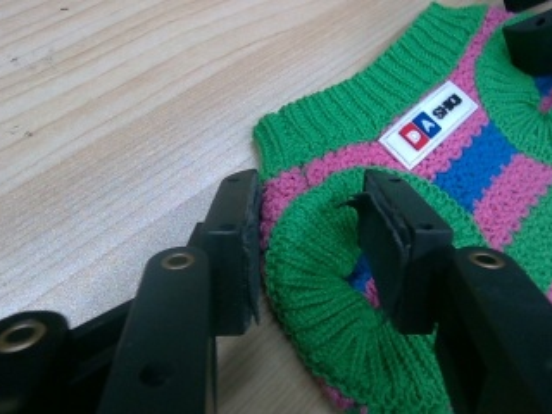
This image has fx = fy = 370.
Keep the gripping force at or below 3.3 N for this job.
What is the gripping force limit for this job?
The gripping force limit is 3.3 N.

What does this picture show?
A small green, pink and blue knitted garment lies on a light wood-grain surface, with black gripper fingers over one of its openings.

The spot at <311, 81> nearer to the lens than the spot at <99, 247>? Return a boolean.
false

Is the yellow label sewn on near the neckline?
The label is white, not yellow.

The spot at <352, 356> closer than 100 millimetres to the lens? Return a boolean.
true

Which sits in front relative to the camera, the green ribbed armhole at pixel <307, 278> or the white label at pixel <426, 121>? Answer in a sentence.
Between the green ribbed armhole at pixel <307, 278> and the white label at pixel <426, 121>, the one closer to the camera is the green ribbed armhole.

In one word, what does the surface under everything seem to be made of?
Wood

